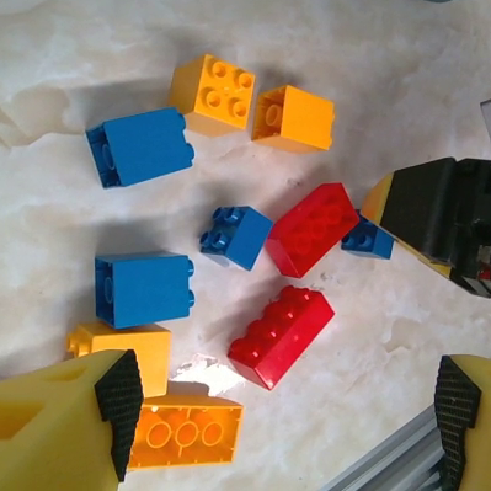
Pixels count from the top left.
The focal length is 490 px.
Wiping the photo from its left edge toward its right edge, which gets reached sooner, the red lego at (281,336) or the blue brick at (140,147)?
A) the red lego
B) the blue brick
B)
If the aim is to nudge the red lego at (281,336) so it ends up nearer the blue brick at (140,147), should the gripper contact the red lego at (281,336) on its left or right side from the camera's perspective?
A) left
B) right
B)
